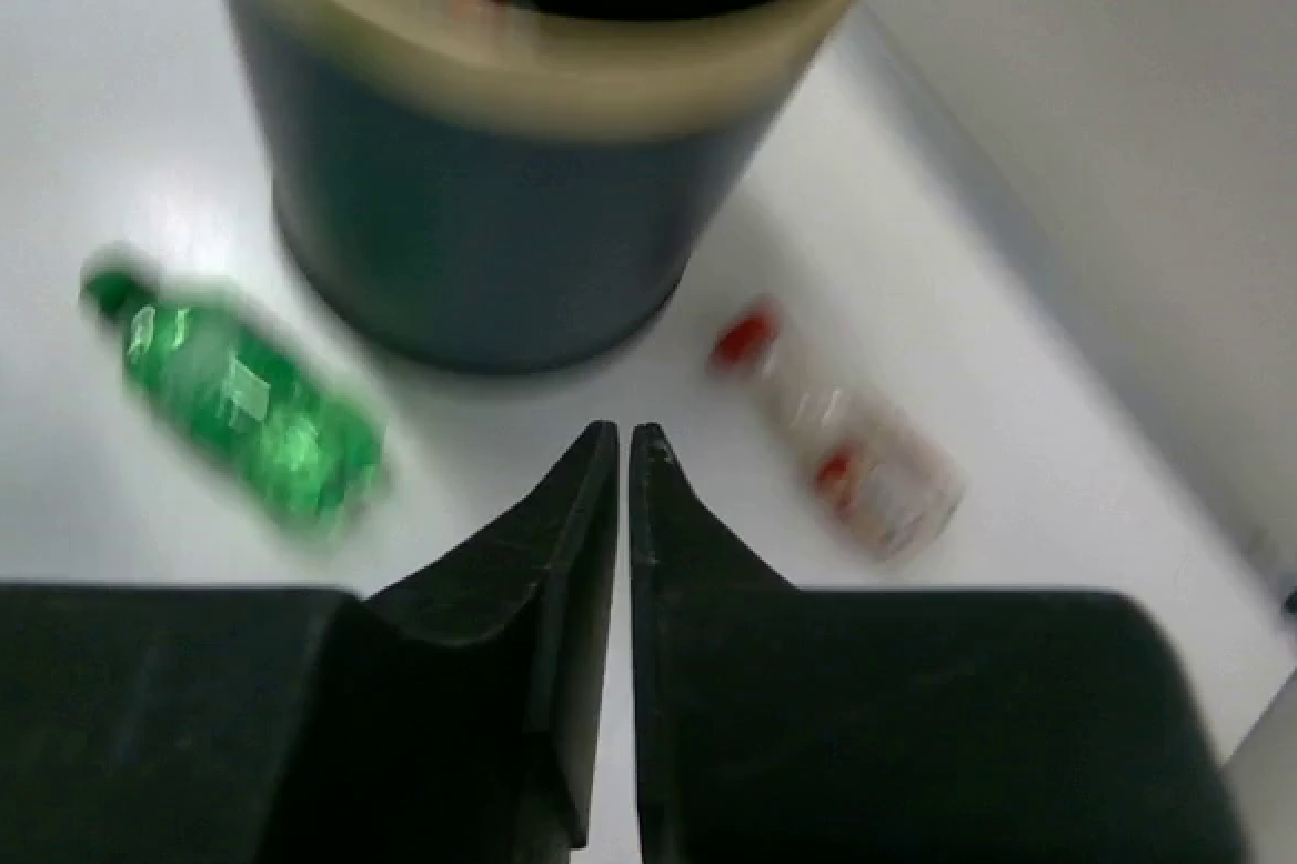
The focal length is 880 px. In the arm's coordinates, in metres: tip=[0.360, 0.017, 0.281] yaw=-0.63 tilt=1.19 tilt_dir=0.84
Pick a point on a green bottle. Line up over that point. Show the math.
Green bottle: pixel (220, 383)
Spot straight below the gripper: (499, 549)
Offset right in the picture: about -0.120 m
Offset up in the picture: about 0.060 m
Picture right, in the arm's axes = (cos(yaw), sin(yaw)) = (cos(-0.63), sin(-0.63)) = (0.808, -0.589)
Picture up, in the arm's axes = (-sin(yaw), cos(yaw)) = (0.589, 0.808)
Move = offset right * picture right + offset up * picture up = -0.120 * (0.808, -0.589) + 0.060 * (0.589, 0.808) = (-0.062, 0.119) m
New position = tip + move = (0.360, 0.017) + (-0.062, 0.119) = (0.298, 0.136) m
Length of the move = sqrt((-0.062)^2 + 0.119^2) = 0.134 m
Lined up before moving (within 0.02 m)? 0.134 >= 0.02, so no
